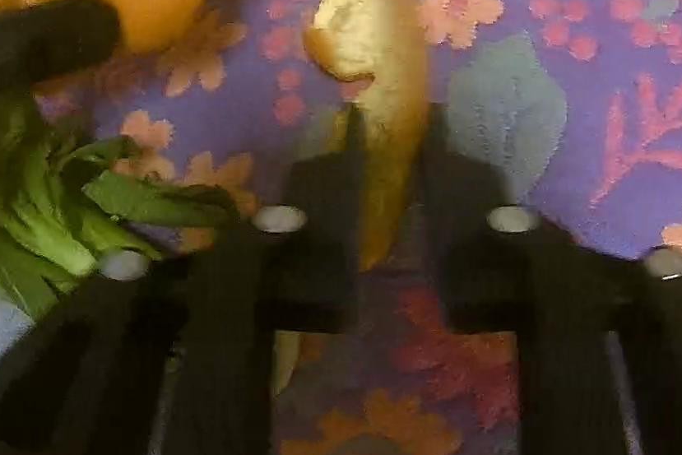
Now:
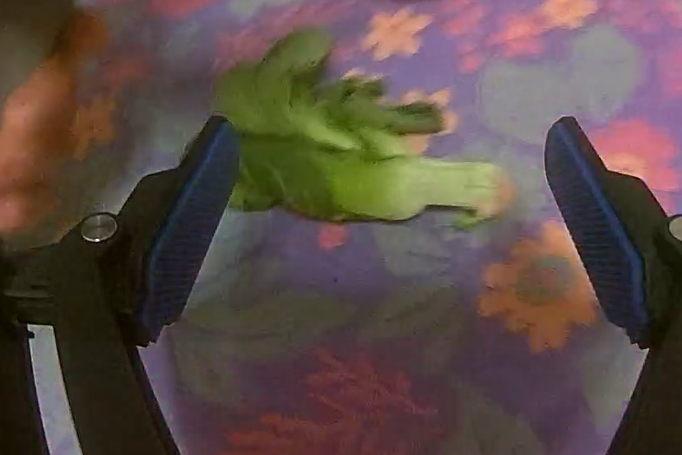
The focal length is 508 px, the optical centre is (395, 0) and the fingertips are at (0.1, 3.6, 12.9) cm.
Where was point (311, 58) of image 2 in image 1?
[13, 132]
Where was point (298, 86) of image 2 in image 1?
[33, 159]
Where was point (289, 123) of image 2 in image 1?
[13, 223]
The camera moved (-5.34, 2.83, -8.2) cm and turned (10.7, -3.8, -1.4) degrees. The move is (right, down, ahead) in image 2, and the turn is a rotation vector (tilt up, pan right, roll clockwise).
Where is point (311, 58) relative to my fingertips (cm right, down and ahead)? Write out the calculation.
Same point in image 1: (13, 132)
Lens distortion: too large to triangulate
Depth ~ 18.8 cm
Right of the camera = (x - centre x) * depth / focal length = (311 - 395) * 18.8 / 508 = -3.1 cm
Down from the camera = (y - centre y) * depth / focal length = (58 - 0) * 18.8 / 508 = 2.1 cm
From the fingertips = (right, down, depth) - fingertips = (-3.1, 2.1, 18.8) - (0.1, 3.6, 12.9) = (-3.2, -1.5, 5.9) cm
Would closing now pinch that exact spot? no
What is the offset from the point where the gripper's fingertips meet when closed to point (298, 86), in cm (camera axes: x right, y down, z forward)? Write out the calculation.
Same point in image 1: (33, 159)
Lens distortion: too large to triangulate
Depth ~ 17.7 cm
Right of the camera ~ -3.5 cm
Down from the camera ~ 3.1 cm
From the fingertips = (right, down, depth) - fingertips = (-3.5, 3.1, 17.7) - (0.1, 3.6, 12.9) = (-3.6, -0.5, 4.8) cm
Would closing now pinch that exact spot? no
